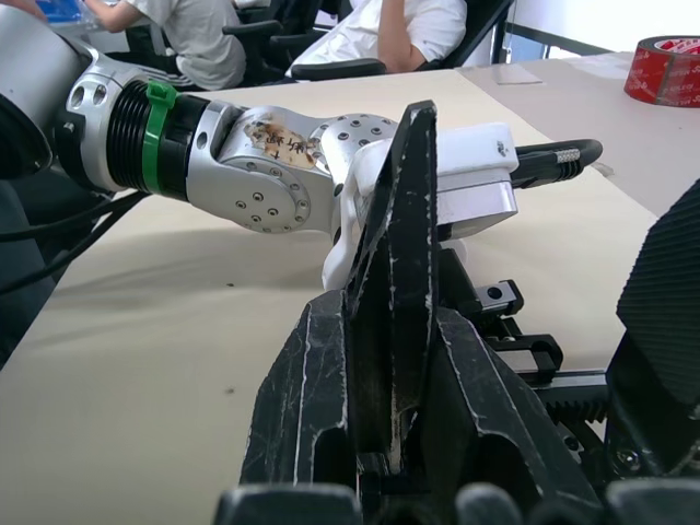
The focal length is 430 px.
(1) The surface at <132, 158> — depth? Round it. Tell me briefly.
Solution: From the viewpoint of this photo, the surface at <132, 158> is 8 inches away.
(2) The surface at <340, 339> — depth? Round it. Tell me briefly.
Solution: From the viewpoint of this photo, the surface at <340, 339> is 3 inches away.
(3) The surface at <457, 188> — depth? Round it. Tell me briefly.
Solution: From the viewpoint of this photo, the surface at <457, 188> is 5 inches away.
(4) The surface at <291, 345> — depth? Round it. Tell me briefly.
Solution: From the viewpoint of this photo, the surface at <291, 345> is 3 inches away.
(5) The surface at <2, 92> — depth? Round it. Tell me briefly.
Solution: From the viewpoint of this photo, the surface at <2, 92> is 7 inches away.
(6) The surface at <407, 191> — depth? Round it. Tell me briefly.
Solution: From the viewpoint of this photo, the surface at <407, 191> is 3 inches away.
